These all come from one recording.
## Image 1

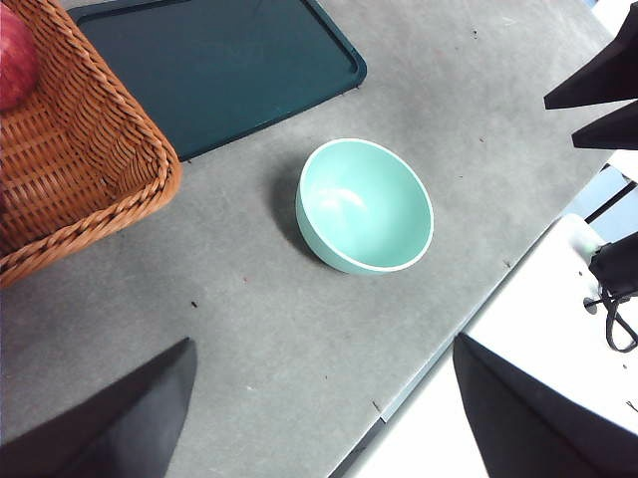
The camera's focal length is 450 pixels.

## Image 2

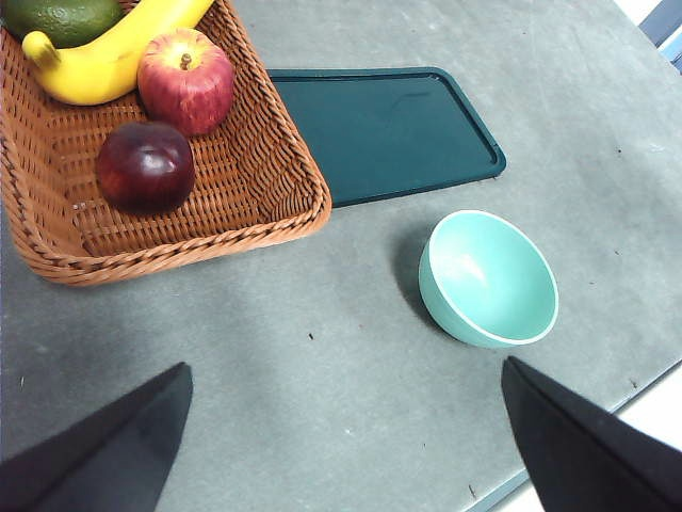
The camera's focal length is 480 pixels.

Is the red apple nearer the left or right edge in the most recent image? left
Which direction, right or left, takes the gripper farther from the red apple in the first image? right
